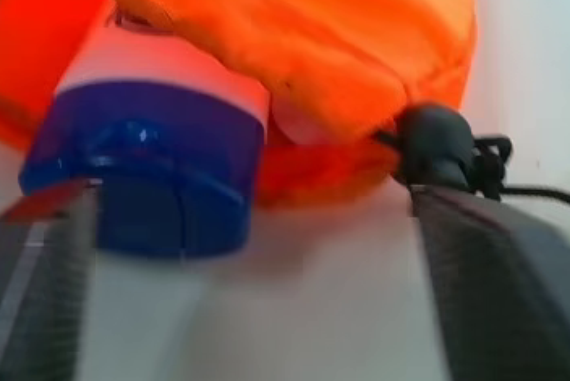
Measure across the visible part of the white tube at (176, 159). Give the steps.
True size ≈ 4.5 cm
Edges: (51, 102), (253, 195)
Size in the image = √((253 - 51)² + (195 - 102)²) = 222 px
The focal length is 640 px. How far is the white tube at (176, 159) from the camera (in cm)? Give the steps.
Distance from the camera = focal length × true size / size in the image = 640 × 4.5 / 222 = 13.0 cm
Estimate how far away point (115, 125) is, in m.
0.122
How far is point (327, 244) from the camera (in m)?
0.143
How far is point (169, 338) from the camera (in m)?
0.131
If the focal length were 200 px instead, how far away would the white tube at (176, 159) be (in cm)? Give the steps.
Distance from the camera = focal length × true size / size in the image = 200 × 4.5 / 222 = 4.1 cm
